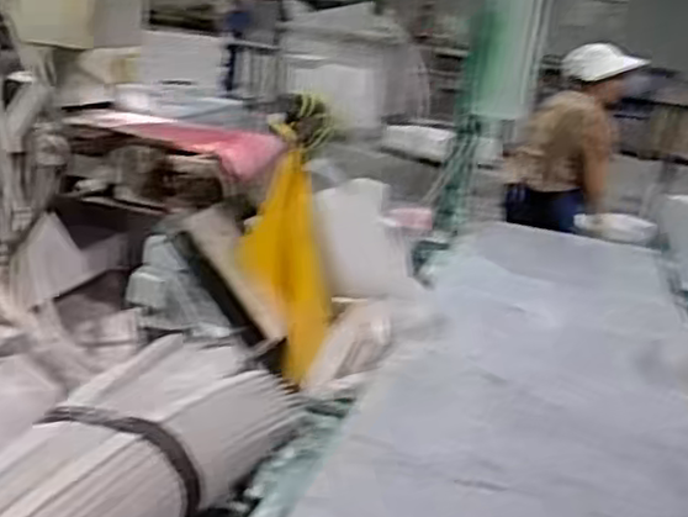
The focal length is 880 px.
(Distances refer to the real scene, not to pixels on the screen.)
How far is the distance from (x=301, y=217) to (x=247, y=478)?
0.56m

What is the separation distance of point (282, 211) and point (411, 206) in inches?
44.24

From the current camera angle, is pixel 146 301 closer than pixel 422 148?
Yes

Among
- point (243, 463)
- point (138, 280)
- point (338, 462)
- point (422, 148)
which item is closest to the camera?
point (338, 462)

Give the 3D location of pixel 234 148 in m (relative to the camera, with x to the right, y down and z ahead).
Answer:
(-0.350, -0.351, 2.818)

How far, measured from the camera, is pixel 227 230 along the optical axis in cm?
167.0

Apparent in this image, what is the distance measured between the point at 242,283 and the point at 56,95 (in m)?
1.44

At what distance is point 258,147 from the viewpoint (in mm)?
2791

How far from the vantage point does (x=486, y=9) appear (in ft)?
8.04

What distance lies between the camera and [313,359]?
1.71m

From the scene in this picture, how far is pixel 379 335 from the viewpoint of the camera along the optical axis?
166.2cm

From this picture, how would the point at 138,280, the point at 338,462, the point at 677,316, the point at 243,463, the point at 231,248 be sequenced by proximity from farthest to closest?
the point at 138,280, the point at 677,316, the point at 231,248, the point at 243,463, the point at 338,462

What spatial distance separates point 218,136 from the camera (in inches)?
113.41

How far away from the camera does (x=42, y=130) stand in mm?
2775

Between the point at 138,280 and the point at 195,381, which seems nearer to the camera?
the point at 195,381

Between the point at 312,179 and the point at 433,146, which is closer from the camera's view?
the point at 312,179

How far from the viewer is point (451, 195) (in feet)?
9.06

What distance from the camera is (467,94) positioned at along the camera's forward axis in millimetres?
2638

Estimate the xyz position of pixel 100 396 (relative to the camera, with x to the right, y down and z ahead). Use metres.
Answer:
(-0.403, 0.229, 1.438)

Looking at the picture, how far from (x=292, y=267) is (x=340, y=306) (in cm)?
12.1

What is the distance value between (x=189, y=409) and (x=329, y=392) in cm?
35.6

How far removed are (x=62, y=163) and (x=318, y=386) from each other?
1481 mm

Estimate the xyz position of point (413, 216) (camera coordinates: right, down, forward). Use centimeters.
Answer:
(22.0, -13.3, 282.3)
